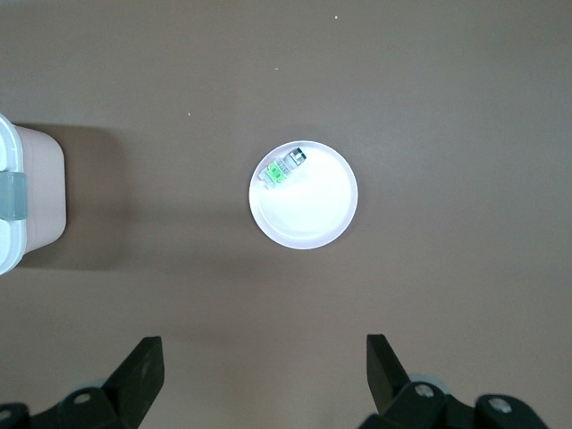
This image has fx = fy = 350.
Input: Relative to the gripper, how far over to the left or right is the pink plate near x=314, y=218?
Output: 6.1 centimeters to the right or so.
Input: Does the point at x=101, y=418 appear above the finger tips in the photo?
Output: No.
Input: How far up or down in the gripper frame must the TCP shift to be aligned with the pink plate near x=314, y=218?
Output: Just 0.4 centimeters up.
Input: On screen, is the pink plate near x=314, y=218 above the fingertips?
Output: Yes.
